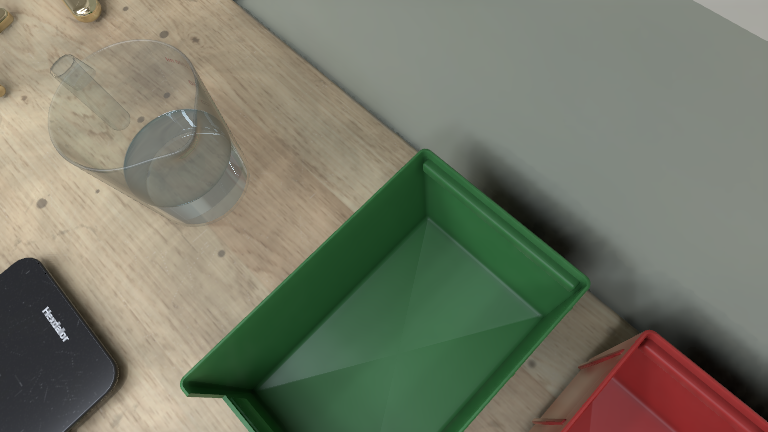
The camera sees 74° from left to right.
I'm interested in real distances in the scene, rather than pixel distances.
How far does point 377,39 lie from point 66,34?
0.442 metres

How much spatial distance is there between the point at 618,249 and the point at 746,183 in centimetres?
13.7

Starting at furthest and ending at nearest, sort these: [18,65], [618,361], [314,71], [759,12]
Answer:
[18,65], [314,71], [618,361], [759,12]

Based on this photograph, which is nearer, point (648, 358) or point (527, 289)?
point (648, 358)

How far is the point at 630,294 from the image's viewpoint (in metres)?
0.403

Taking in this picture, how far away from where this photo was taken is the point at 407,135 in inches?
20.32

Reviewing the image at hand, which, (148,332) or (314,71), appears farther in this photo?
(314,71)

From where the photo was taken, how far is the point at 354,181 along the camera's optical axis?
0.511 meters

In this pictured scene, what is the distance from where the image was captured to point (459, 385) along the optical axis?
42.8 centimetres

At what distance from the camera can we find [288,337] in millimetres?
423

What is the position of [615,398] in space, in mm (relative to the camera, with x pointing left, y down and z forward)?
(-187, 148, 413)

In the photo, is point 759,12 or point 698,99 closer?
point 759,12

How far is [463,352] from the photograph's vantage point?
0.438 m

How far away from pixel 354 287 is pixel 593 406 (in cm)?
22.1

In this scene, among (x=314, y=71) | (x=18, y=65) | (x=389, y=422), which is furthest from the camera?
(x=18, y=65)

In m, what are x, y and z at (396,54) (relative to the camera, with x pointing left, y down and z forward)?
(-0.010, -0.128, 0.404)

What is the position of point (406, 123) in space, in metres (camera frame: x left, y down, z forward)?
(-0.022, -0.090, 0.495)

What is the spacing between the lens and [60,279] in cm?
50.3

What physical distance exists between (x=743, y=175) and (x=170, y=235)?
468mm

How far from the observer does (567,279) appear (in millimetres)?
340

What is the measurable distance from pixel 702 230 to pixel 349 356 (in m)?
0.287

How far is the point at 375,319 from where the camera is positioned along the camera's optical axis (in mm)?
455

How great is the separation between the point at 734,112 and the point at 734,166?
0.032m
